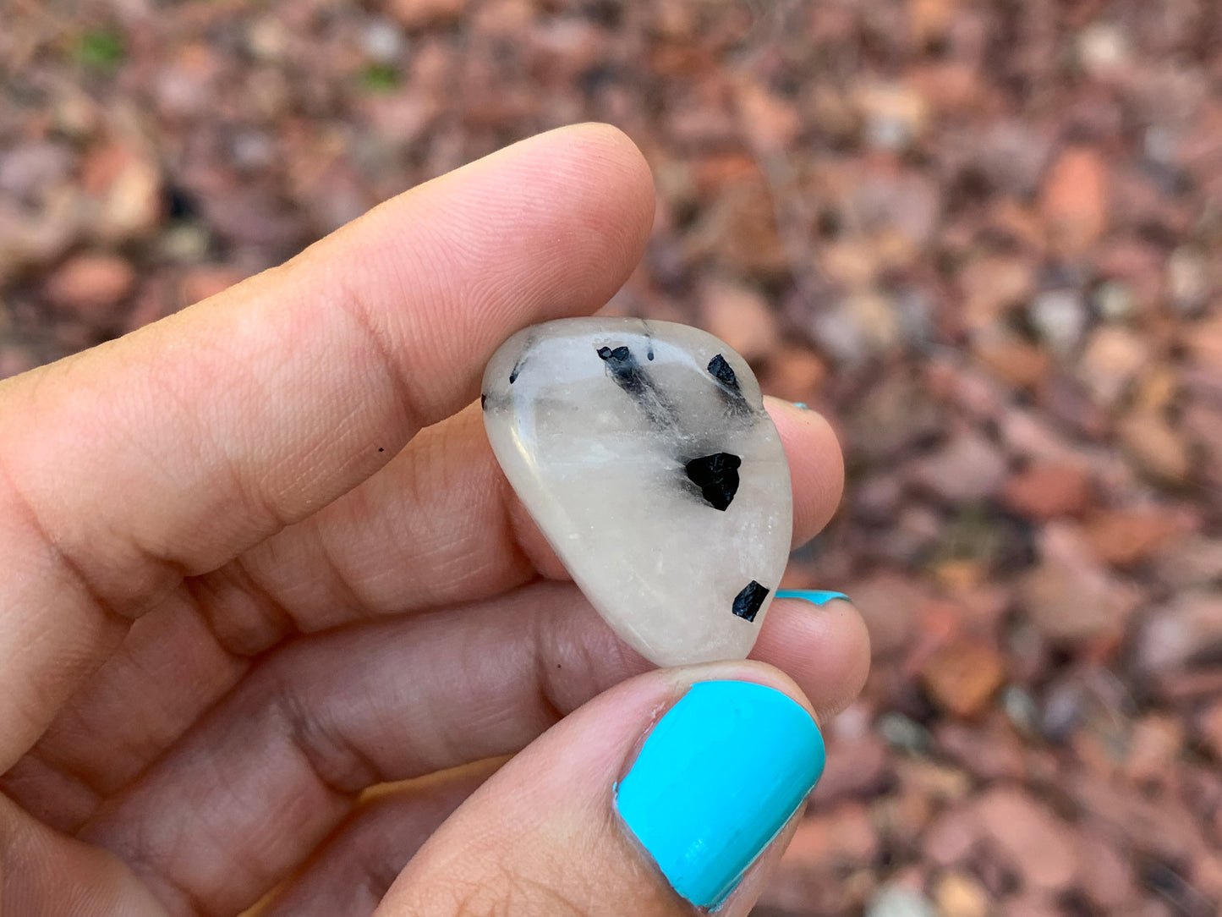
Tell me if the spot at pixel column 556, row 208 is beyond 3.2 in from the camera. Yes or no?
Yes
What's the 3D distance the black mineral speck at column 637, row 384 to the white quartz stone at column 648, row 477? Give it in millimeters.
8 mm
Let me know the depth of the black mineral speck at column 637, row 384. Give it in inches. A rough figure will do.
5 in
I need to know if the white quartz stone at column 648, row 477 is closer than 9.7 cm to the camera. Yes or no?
No
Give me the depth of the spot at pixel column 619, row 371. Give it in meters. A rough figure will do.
0.13 m
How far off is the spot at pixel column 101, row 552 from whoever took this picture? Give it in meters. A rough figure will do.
0.13 m
